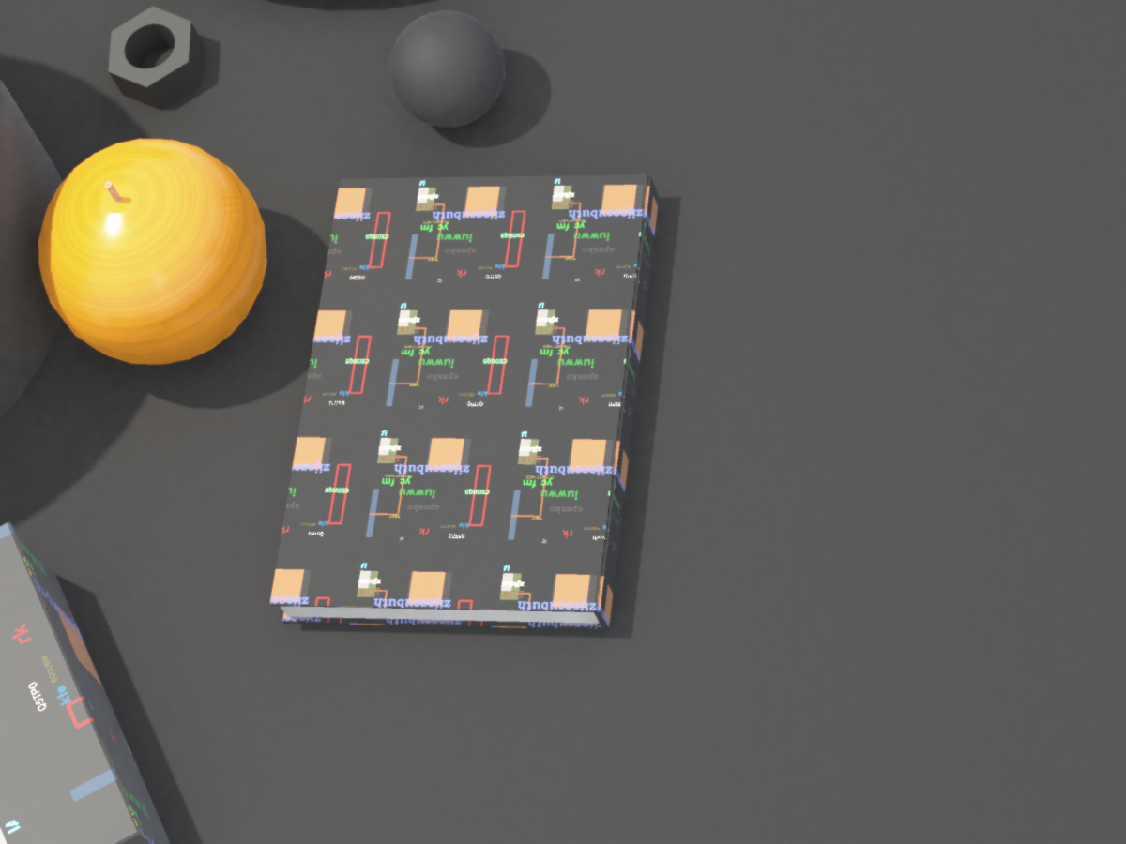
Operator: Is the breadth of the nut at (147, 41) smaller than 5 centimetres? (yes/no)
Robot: yes
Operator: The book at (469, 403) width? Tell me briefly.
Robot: 12.0 centimetres
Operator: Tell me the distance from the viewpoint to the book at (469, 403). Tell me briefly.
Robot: I'd estimate 112.2 centimetres.
